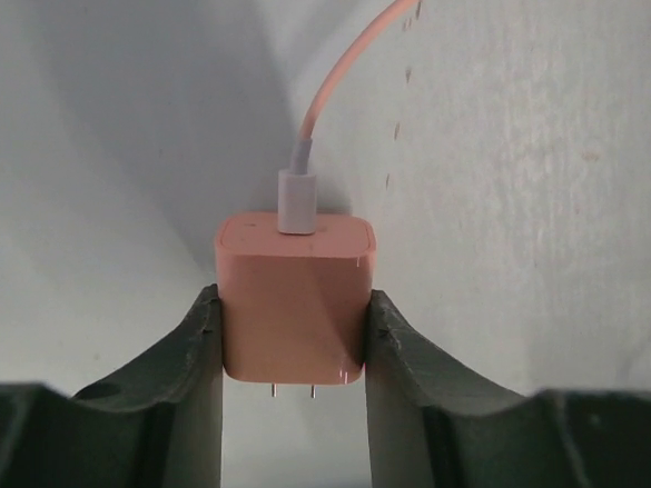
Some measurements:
Where along the depth axis is the spot at <301, 118>, counting from the camera?
1. 13.2 centimetres
2. 25.9 centimetres
3. 6.7 centimetres
1
Where along the depth axis is the spot at <477, 109>, counting from the camera?
1. 13.2 centimetres
2. 8.7 centimetres
1
Where along the depth axis is the spot at <52, 257>, counting from the camera?
1. 15.1 centimetres
2. 30.1 centimetres
3. 118.7 centimetres
4. 59.8 centimetres
1
Where along the depth axis is the spot at <633, 341>, counting from the camera?
1. 16.9 centimetres
2. 74.7 centimetres
3. 35.5 centimetres
4. 8.0 centimetres
1
